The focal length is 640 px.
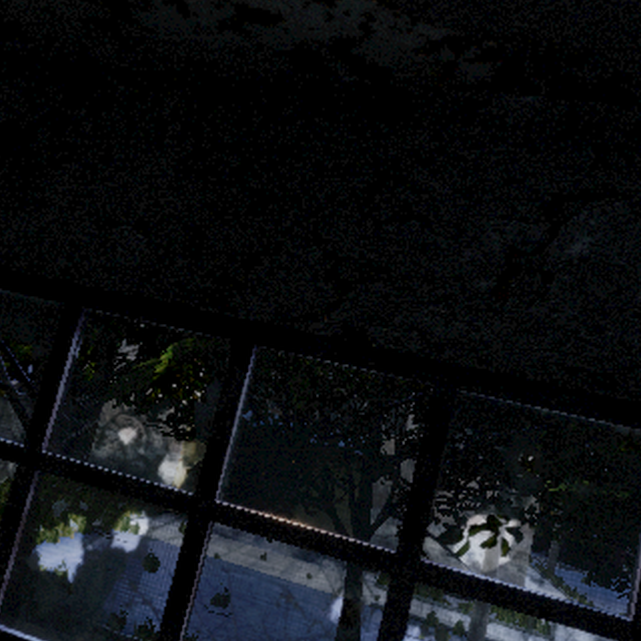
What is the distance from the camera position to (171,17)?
426 centimetres

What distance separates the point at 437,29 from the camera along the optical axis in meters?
3.86

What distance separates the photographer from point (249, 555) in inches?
872

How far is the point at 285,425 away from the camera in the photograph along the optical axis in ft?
24.8

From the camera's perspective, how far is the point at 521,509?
8067 millimetres

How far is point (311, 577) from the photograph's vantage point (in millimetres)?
21046

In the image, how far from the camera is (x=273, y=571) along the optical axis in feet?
67.8

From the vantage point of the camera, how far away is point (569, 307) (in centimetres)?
400

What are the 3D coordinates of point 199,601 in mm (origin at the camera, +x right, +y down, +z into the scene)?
(-3035, 6932, 15252)

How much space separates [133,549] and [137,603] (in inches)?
197

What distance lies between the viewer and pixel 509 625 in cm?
2174

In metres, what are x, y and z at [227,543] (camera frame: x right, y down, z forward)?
(-3.55, 8.32, 23.22)

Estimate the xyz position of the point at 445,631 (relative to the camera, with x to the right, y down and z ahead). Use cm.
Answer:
(332, 853, 1750)
